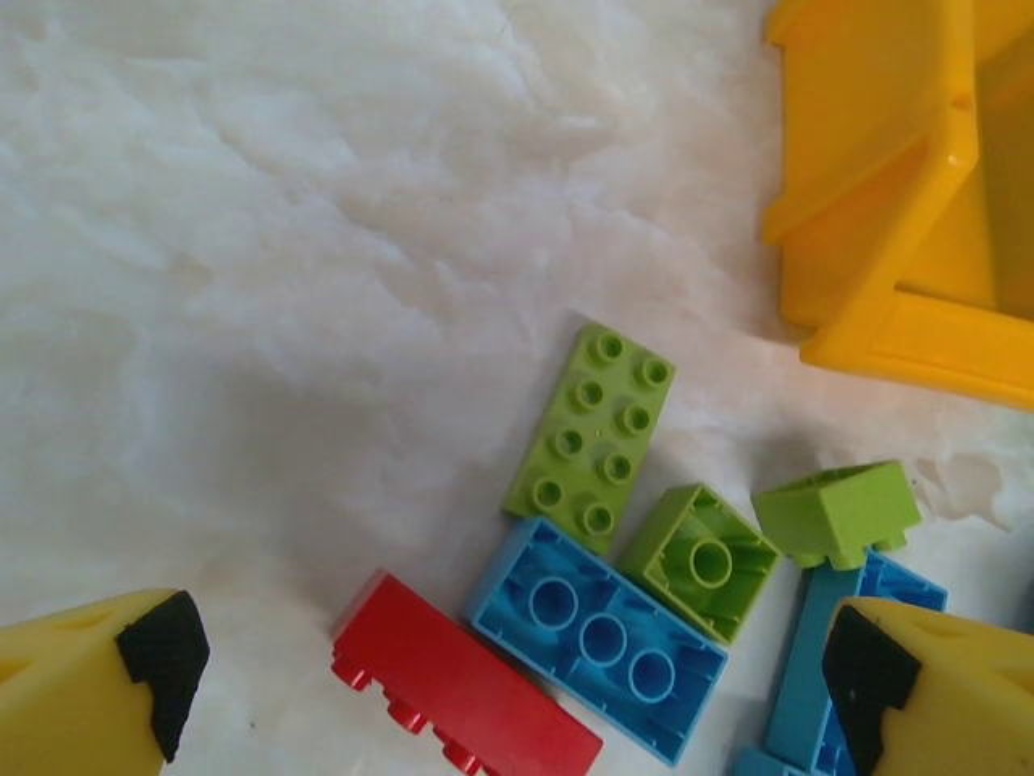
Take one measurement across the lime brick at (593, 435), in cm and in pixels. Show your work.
True span ≈ 3.2 cm
Edges: (544, 414), (643, 458)
Span in the image = √((643 − 544)² + (458 − 414)²) = 108 px
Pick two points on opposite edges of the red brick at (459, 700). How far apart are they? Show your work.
True span ≈ 2.1 cm
Edges: (435, 733), (495, 654)
Span in the image = √((495 − 435)² + (733 − 654)²) = 99 px
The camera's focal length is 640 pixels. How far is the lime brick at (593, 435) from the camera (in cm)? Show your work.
Depth = focal length × true span / span in the image = 640 × 3.2 / 108 = 19.0 cm
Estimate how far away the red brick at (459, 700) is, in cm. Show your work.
Depth = focal length × true span / span in the image = 640 × 2.1 / 99 = 13.6 cm
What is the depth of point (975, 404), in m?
0.240
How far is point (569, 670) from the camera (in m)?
0.158
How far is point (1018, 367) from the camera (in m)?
0.197
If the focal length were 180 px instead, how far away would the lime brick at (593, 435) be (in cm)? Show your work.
Depth = focal length × true span / span in the image = 180 × 3.2 / 108 = 5.3 cm
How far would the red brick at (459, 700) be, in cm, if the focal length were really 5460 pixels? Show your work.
Depth = focal length × true span / span in the image = 5460 × 2.1 / 99 = 115.8 cm
